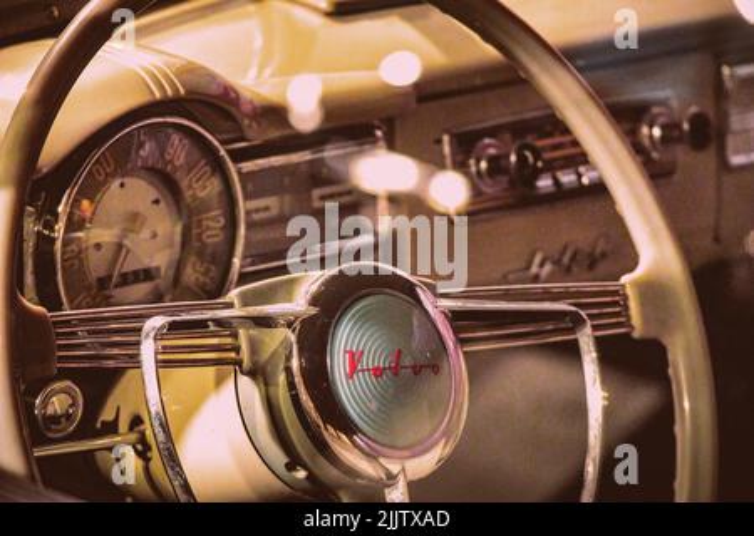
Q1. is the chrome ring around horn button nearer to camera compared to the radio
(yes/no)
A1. Yes.

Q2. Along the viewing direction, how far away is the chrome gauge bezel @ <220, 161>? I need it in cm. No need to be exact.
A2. 123

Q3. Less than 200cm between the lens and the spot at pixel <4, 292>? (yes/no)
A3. Yes.

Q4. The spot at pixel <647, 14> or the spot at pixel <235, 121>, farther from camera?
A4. spot at pixel <647, 14>

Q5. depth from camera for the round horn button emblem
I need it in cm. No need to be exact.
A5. 113

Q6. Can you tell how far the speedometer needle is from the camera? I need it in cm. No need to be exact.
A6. 118

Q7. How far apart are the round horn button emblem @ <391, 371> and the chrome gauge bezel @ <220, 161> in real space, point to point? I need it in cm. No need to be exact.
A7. 19

